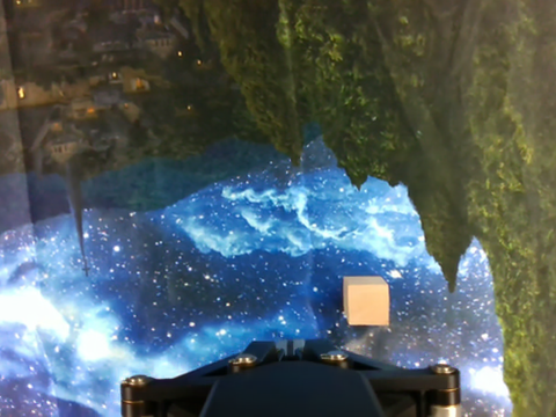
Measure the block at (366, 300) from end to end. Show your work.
True size: about 3.4 cm
Edge pixels: (366, 277), (366, 324)
Size in the image = 324 - 277 = 47 px
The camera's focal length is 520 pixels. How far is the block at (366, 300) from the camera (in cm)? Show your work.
Depth = focal length * true size / size in the image = 520 * 3.4 / 47 = 37.6 cm
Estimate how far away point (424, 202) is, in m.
0.398
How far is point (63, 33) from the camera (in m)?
0.380
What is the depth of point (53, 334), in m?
0.400
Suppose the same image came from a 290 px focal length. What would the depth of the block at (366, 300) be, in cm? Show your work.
Depth = focal length * true size / size in the image = 290 * 3.4 / 47 = 21.0 cm
